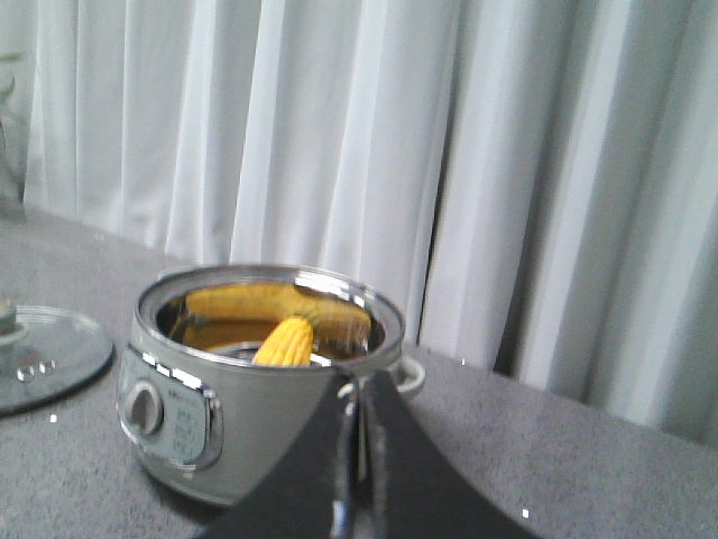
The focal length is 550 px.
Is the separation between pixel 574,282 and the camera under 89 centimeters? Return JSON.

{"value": true}

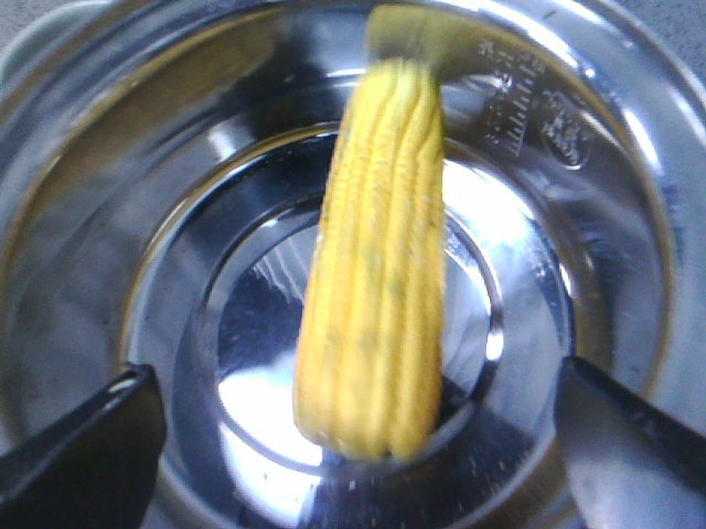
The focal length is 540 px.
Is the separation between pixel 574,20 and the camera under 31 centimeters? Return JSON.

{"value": true}

